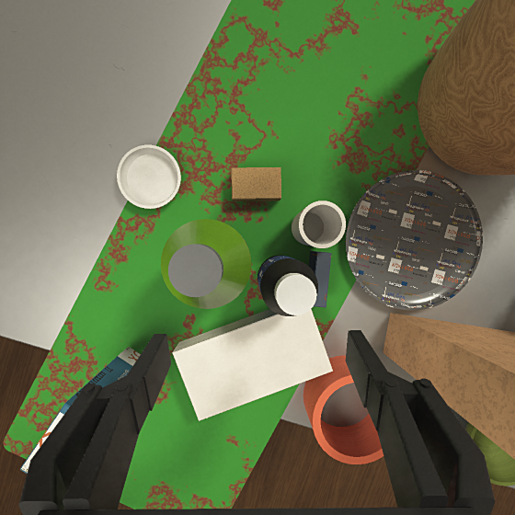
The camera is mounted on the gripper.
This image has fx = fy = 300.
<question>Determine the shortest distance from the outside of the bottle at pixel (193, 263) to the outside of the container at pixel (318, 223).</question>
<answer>5 cm.</answer>
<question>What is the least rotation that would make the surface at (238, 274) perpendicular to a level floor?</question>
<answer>32°.</answer>
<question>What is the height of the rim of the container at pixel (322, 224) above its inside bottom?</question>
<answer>5 cm.</answer>
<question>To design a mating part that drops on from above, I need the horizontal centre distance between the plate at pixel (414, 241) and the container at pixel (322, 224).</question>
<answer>11 cm.</answer>
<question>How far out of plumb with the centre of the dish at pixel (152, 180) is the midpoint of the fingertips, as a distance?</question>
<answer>17 cm.</answer>
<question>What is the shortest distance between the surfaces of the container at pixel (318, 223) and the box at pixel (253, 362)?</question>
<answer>6 cm.</answer>
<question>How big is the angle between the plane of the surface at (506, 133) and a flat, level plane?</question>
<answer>88°.</answer>
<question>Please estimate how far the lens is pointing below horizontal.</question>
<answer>86°.</answer>
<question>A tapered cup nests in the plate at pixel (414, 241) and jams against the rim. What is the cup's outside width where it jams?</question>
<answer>15 cm.</answer>
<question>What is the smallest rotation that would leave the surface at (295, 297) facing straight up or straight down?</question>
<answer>0°.</answer>
